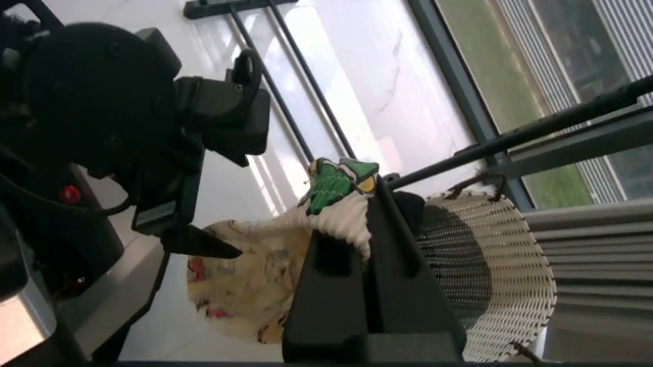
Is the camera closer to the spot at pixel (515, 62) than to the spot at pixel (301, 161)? No.
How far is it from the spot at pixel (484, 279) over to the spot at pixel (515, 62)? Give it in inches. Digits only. 34.7
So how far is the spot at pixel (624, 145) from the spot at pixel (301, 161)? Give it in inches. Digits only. 39.2
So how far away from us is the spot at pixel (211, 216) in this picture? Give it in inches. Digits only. 35.3
